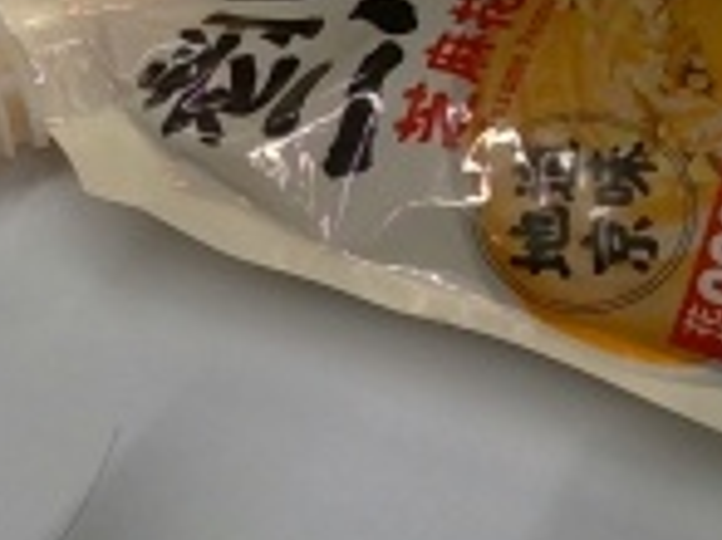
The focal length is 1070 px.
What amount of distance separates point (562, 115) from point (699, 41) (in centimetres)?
1.9

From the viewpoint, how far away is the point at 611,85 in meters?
0.132

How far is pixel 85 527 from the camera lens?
0.396 ft

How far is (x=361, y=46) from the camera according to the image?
141 mm

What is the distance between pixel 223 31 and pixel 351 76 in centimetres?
2.1

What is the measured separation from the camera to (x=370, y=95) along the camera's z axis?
137 mm

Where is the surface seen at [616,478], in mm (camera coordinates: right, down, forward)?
(29, 24, 123)

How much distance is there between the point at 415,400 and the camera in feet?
0.427

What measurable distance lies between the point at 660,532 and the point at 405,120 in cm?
5.8

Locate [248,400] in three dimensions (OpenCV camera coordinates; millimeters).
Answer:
(-14, 16, 131)

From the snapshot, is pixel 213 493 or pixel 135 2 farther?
pixel 135 2

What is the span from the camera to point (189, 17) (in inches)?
5.88

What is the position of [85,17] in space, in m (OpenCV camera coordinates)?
(-0.040, -0.036, 0.152)

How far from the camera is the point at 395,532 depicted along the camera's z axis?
120 mm

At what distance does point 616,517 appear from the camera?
4.75 inches

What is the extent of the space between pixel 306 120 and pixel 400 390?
0.120 feet

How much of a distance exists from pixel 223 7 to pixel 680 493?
0.087m

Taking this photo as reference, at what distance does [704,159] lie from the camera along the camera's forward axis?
12.6cm

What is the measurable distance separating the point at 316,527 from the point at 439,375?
25 mm
